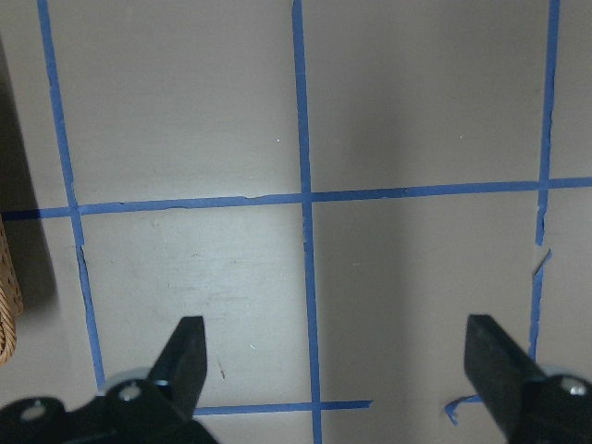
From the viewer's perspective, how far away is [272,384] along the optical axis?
1.563 feet

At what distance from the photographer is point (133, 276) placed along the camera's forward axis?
0.453m

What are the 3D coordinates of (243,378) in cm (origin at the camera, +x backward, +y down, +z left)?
(-47.5, 17.4, 6.6)

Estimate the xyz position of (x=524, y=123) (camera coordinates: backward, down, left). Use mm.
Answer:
(-417, -94, -213)

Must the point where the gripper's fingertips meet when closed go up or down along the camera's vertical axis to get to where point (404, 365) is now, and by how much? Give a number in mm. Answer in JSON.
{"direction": "down", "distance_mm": 119}

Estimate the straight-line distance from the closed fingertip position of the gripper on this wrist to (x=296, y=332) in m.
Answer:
0.316

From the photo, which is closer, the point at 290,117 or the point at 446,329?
the point at 290,117

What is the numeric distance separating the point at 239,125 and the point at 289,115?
1.99 inches

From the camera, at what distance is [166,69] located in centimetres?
41.1

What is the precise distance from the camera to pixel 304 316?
0.460 m

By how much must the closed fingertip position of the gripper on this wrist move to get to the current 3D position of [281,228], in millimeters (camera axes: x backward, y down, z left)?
(-282, -30, 34)

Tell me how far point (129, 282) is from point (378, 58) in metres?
0.338

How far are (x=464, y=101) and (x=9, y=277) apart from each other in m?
0.478

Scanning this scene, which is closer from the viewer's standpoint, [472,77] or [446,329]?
[472,77]

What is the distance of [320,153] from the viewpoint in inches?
16.75

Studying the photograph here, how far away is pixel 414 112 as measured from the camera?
0.416 m

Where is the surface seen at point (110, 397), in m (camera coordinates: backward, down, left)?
(-0.096, 0.039, 0.043)

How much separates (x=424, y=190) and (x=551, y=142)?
0.130m

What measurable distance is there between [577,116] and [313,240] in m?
0.282

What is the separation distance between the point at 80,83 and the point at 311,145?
0.754 feet

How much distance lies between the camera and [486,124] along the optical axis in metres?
0.417

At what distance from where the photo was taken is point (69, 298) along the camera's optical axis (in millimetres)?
458

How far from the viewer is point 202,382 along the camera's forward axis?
0.139 metres

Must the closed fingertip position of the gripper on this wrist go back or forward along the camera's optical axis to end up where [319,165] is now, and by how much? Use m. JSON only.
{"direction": "forward", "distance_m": 0.269}
